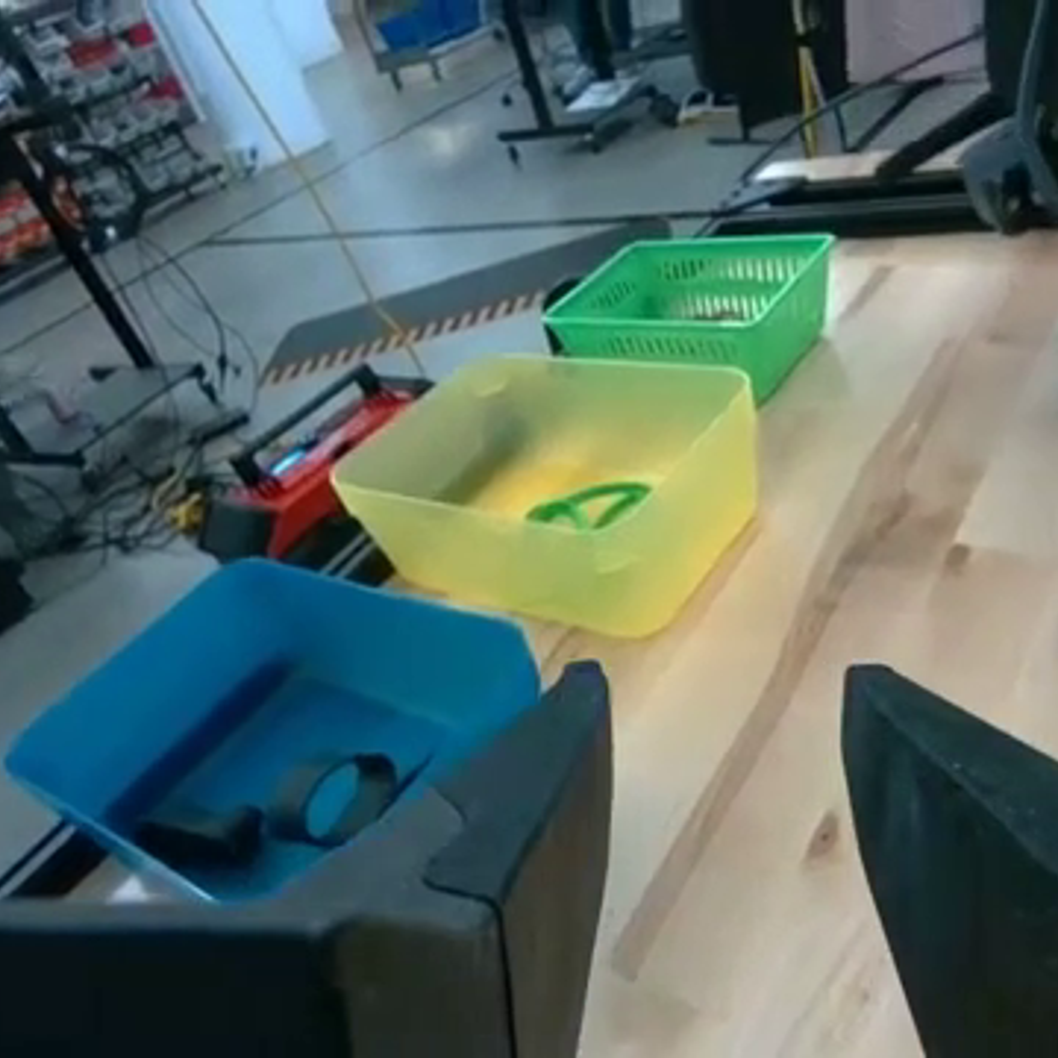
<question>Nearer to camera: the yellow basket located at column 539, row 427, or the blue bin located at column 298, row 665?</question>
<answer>the blue bin</answer>
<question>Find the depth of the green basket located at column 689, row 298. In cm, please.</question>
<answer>approximately 63.7 cm</answer>
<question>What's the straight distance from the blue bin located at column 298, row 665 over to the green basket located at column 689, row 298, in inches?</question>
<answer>approximately 13.7 in</answer>
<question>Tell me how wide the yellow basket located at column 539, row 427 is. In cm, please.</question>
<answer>approximately 20.4 cm</answer>
